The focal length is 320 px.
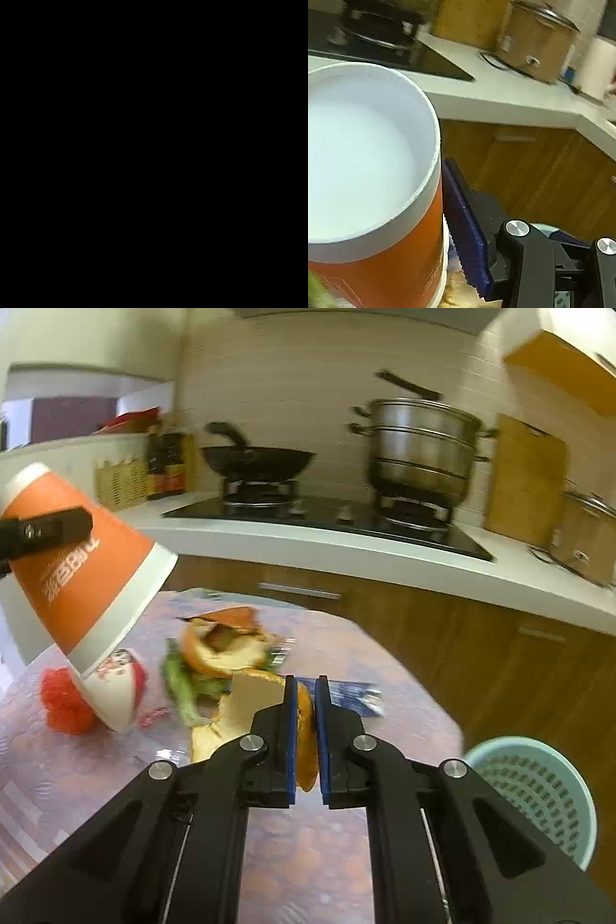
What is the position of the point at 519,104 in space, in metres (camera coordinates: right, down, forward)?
(0.132, -0.106, 0.715)

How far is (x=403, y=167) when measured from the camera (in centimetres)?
8.1

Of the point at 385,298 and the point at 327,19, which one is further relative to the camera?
the point at 327,19

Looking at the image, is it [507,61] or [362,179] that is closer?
[362,179]

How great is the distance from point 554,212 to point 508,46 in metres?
0.568

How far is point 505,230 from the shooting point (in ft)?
0.279

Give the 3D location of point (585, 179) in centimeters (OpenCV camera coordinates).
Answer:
(36.7, 8.6, 89.5)

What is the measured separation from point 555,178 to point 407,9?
0.657 m

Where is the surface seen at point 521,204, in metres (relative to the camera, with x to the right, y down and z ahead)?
(0.204, 0.172, 1.051)

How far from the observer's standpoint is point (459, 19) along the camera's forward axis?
111.3cm

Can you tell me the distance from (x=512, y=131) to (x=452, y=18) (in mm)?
564

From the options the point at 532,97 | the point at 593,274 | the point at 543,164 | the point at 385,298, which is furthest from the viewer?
the point at 543,164

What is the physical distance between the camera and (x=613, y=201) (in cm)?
82.1

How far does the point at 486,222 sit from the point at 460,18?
1142 mm

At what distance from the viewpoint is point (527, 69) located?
40.86 inches

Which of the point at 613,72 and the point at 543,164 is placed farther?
the point at 613,72

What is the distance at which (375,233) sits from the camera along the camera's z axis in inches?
2.73

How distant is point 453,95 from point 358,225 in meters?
0.529

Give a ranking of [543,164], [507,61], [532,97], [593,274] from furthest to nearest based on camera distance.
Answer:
[507,61] → [543,164] → [532,97] → [593,274]

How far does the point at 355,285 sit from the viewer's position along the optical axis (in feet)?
0.299

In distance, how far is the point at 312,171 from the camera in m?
0.078

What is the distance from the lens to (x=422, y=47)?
0.798 meters

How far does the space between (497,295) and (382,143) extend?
0.166ft
